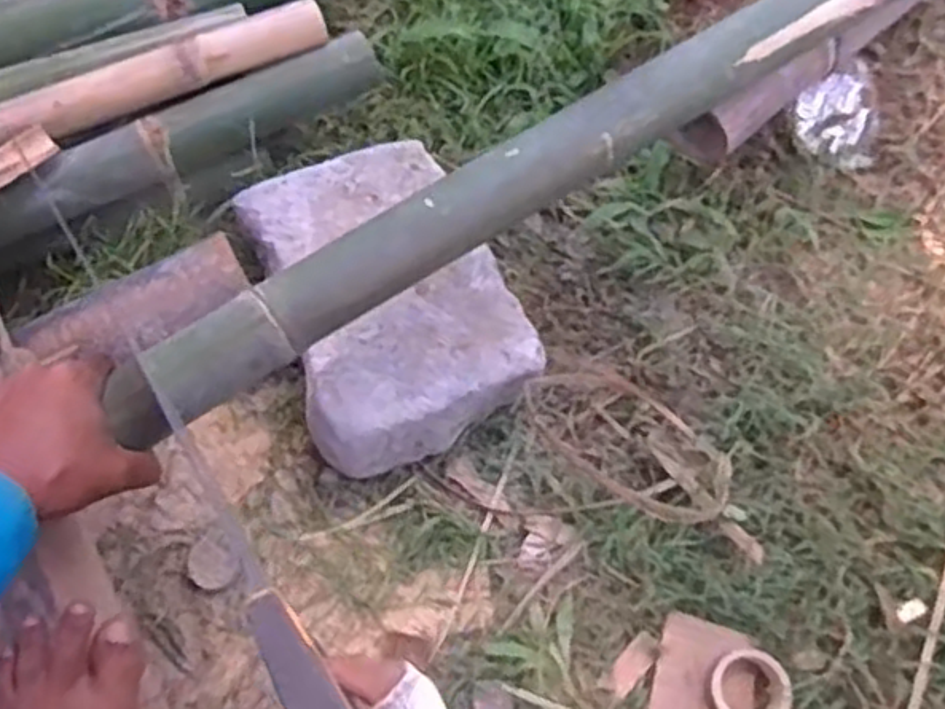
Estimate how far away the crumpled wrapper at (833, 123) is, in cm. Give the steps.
Edges: (855, 62), (855, 170)
Actual size: about 9.6 cm
Size in pixels = 170 - 62 = 108 px
Focal length: about 1000 px
Distance from the camera = focal length * actual size / size in pixels = 1000 * 9.6 / 108 = 88.9 cm
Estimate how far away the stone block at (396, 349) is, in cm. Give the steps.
Edges: (345, 153), (446, 450)
Actual size: about 26.4 cm
Size in pixels = sqrt((446 - 345)^2 + (450 - 153)^2) = 314 px
Distance from the camera = focal length * actual size / size in pixels = 1000 * 26.4 / 314 = 84.1 cm
